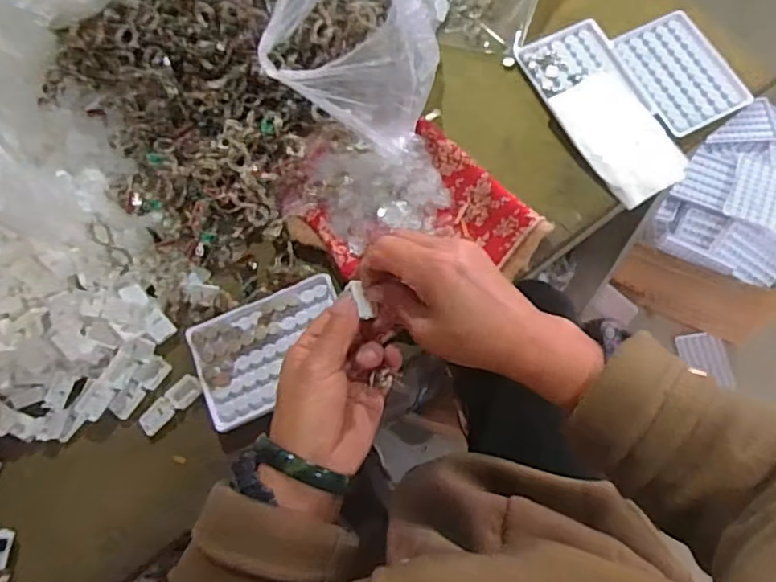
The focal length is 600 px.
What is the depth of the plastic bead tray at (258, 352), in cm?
49.7
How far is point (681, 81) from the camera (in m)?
0.60
